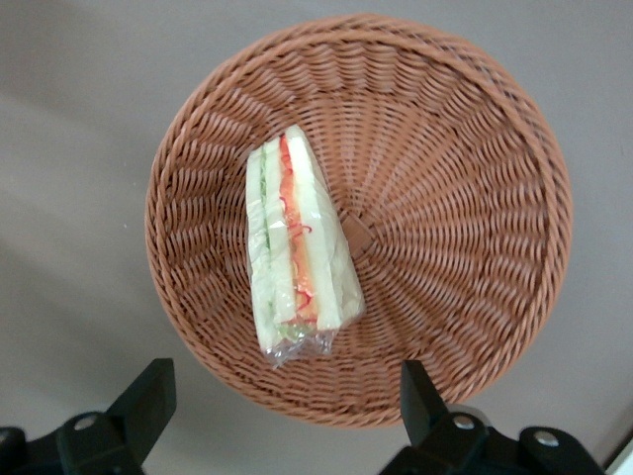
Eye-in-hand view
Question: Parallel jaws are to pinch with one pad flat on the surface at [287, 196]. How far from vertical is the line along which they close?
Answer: about 44°

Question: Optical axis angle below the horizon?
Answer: about 75°

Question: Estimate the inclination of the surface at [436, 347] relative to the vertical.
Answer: about 34°

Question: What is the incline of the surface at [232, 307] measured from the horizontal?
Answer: about 57°

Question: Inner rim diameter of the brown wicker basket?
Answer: about 27cm

